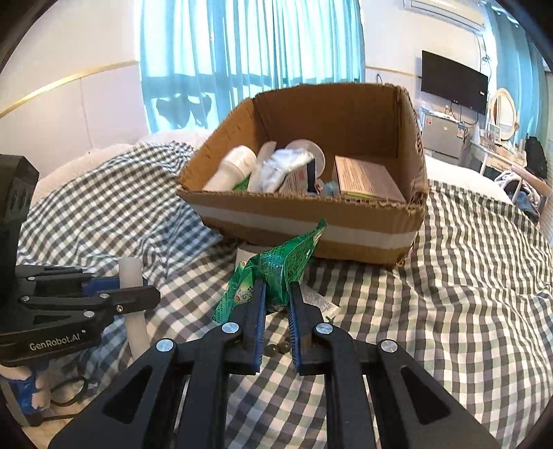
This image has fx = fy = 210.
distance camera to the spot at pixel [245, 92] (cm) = 148.8
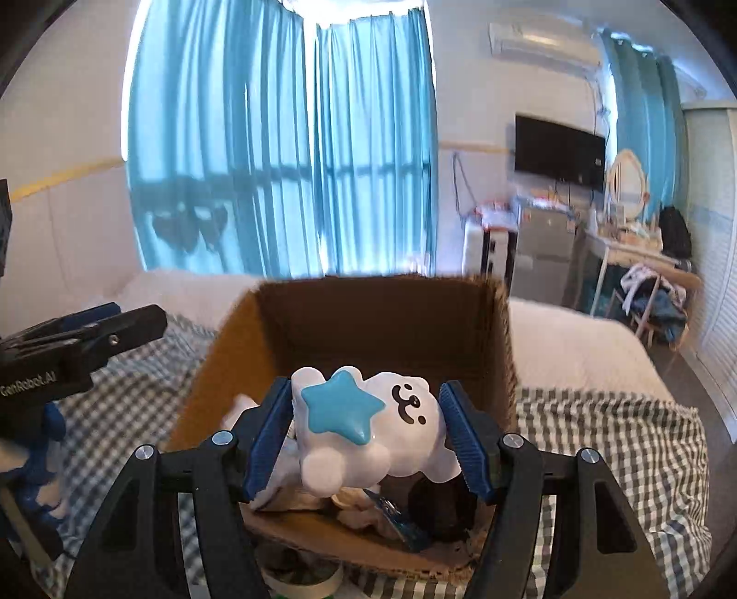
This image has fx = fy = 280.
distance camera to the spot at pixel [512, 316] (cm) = 46.7
